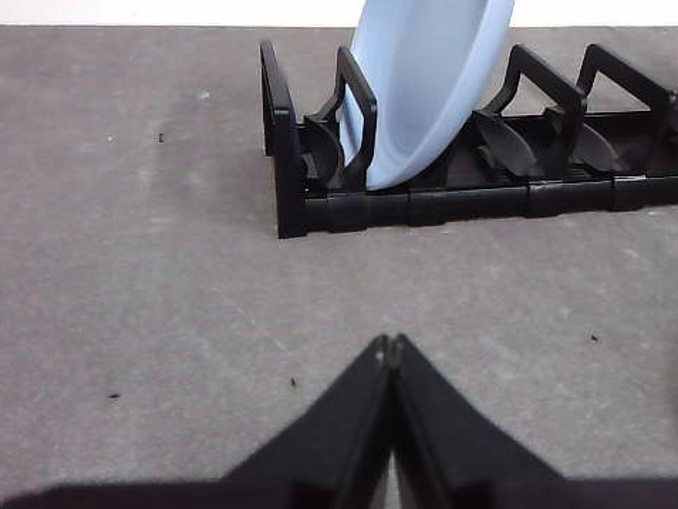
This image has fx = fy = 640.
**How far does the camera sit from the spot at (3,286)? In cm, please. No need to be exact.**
34 centimetres

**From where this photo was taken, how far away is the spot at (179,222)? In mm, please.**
387 millimetres

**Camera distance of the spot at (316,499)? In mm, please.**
67 millimetres

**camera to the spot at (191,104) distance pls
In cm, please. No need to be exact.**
53 centimetres

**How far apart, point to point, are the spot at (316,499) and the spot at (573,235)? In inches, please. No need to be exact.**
14 inches

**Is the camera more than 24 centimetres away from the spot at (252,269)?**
yes

